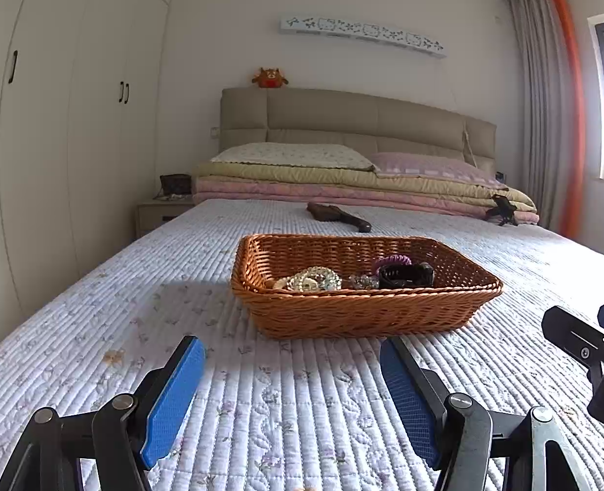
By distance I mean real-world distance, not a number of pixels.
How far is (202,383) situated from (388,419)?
0.472 ft

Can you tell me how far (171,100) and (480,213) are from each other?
2006 mm

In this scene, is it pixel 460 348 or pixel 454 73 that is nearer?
pixel 460 348

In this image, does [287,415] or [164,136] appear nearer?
[287,415]

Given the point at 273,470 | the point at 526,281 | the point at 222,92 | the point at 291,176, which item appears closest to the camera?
the point at 273,470

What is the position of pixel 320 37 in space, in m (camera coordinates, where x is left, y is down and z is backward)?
(-0.132, -1.412, -1.688)

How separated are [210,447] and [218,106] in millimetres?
2020

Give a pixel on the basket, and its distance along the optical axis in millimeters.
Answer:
(365,312), 260 millimeters

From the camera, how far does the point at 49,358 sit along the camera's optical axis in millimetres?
193

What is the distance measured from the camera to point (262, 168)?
47.61 inches

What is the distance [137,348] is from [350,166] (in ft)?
3.820

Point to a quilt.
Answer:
(282, 419)

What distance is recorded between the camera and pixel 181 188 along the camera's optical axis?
1.861m

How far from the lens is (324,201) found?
1206 millimetres

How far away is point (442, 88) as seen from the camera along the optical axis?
5.871ft

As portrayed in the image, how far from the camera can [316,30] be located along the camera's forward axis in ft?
5.335

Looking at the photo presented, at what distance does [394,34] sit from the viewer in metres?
1.633

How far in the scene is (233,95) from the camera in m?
1.656

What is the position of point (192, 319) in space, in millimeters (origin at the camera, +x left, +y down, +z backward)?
(117, 78, -301)
